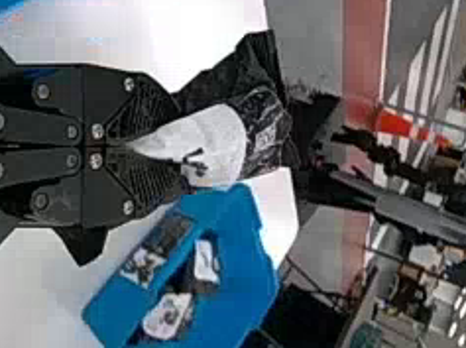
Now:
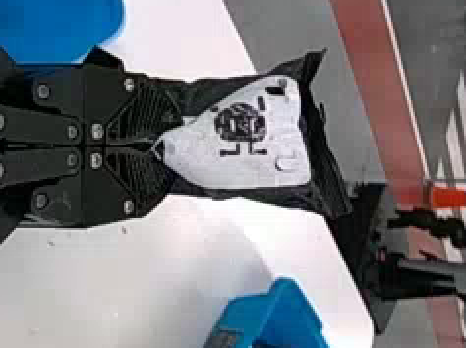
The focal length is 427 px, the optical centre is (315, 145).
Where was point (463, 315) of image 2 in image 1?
[370, 228]
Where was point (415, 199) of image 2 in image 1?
[363, 117]
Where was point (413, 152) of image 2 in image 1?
[375, 72]
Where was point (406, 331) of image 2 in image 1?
[318, 230]
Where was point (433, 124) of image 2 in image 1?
[402, 51]
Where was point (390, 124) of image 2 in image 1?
[362, 40]
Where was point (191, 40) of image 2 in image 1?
out of view
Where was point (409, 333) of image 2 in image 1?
[321, 232]
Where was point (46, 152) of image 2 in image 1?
on the gripper
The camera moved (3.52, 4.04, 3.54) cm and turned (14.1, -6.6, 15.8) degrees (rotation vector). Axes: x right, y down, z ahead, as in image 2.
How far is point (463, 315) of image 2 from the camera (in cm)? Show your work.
Same point in image 1: (370, 228)
Lens distortion: small
With the camera's turn undone = (370, 228) rotated by (-14.1, 6.6, -15.8) degrees = (466, 319)
Parallax in y = 319 − 315 = 4 px, too small to triangulate
Estimated depth ≈ 532.1 cm
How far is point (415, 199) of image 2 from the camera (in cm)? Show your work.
Same point in image 1: (363, 117)
Lens distortion: small
With the camera's turn undone = (363, 117) rotated by (-14.1, 6.6, -15.8) degrees = (419, 203)
Parallax in x = 419 − 415 = 4 px, too small to triangulate
Estimated depth ≈ 377.1 cm
